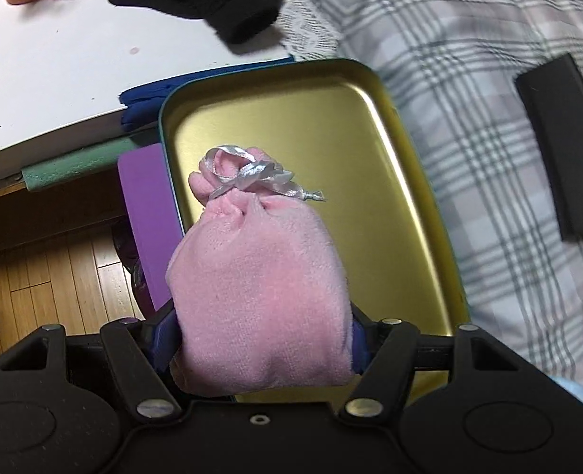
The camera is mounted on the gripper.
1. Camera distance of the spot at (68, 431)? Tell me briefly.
The camera is 4.7 centimetres from the spot at (68, 431).
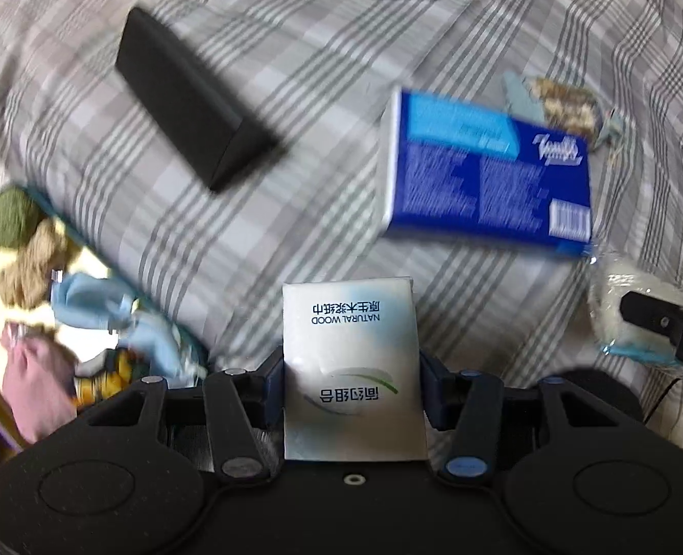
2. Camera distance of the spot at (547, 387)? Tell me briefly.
The camera is 8.5 centimetres from the spot at (547, 387).
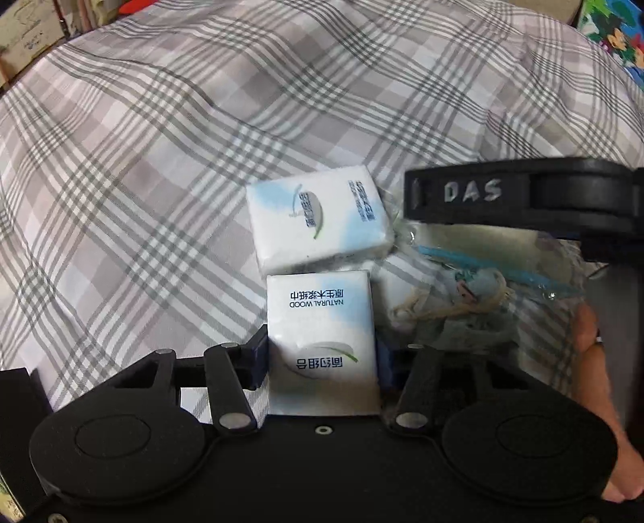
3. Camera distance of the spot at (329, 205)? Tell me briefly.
The camera is 15.4 centimetres from the spot at (329, 205).
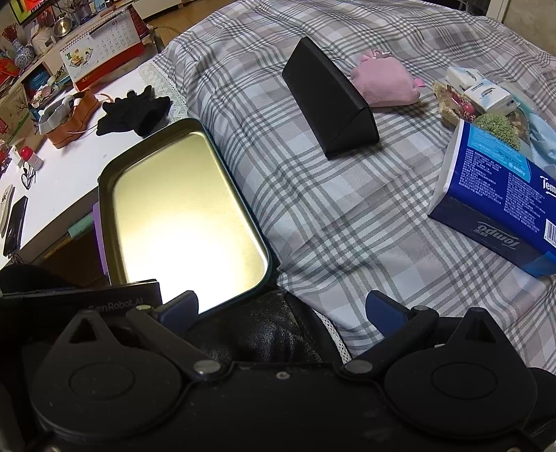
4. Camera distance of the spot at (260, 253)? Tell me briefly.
The camera is 30.7 centimetres from the spot at (260, 253).
